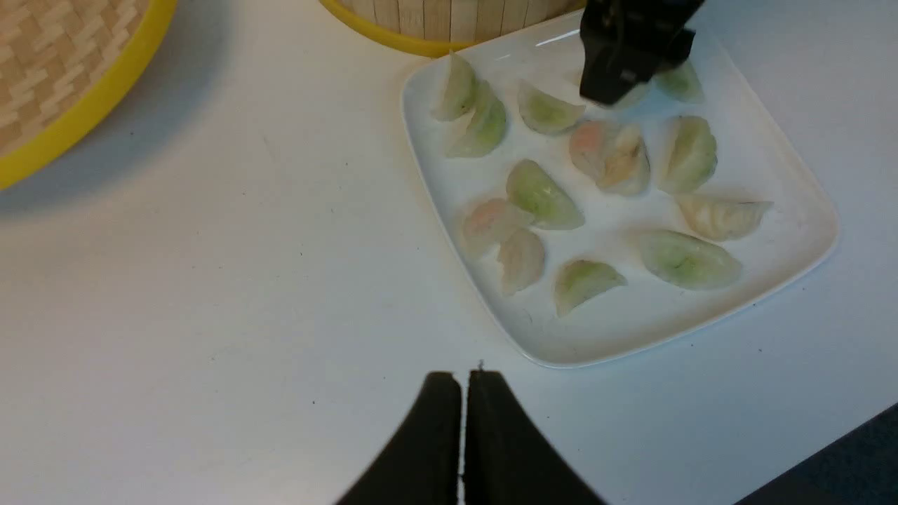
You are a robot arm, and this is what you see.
Input: To centre the white plate at x=643, y=313 in the shot, which way should the camera pan, left or right?
Output: Right.
Input: Between the whitish dumpling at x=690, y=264 and the image centre, which has the smaller pixel x-coordinate, the object or the centre?
Output: The centre.
